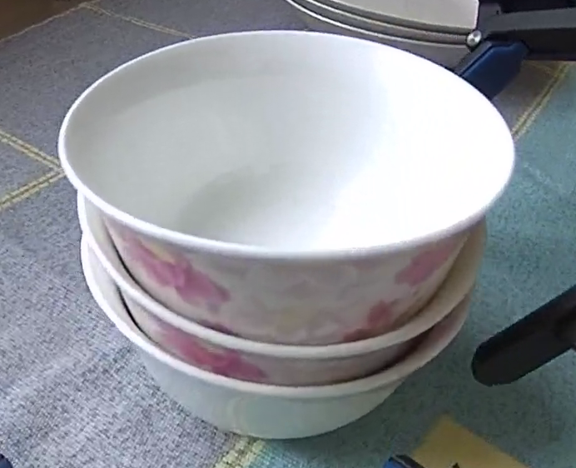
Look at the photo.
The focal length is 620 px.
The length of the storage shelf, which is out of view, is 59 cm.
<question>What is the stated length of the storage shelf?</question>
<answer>The stated length of the storage shelf is 59 cm.</answer>
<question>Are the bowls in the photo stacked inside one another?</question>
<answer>Yes, they are stacked.</answer>
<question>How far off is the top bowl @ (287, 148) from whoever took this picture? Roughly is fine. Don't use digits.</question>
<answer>one hundred ninety-nine millimetres</answer>
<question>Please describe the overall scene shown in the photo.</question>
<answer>A stack of three bowls, with pink floral decoration visible on the upper ones, rests on a fabric surface in grey and bluish-green tones with yellowish lines. Part of another pale, round-edged item is visible behind the stack. Dark parts, apparently belonging to a gripper, extend into view from the right.</answer>
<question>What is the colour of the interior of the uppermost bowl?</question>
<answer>The interior of the uppermost bowl is white.</answer>
